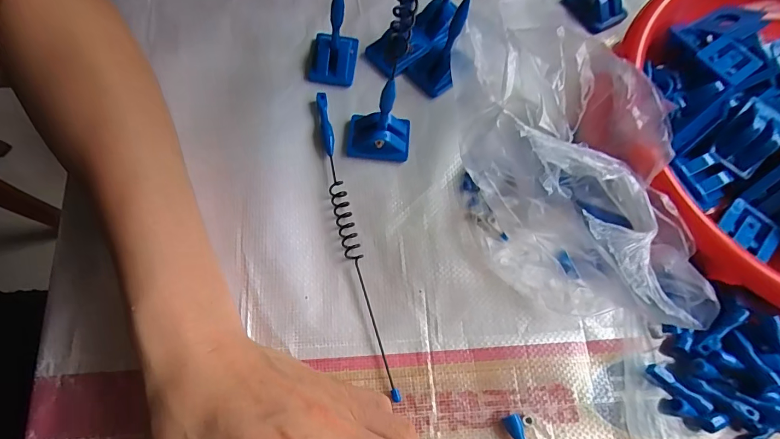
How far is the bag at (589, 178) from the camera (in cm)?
25.9
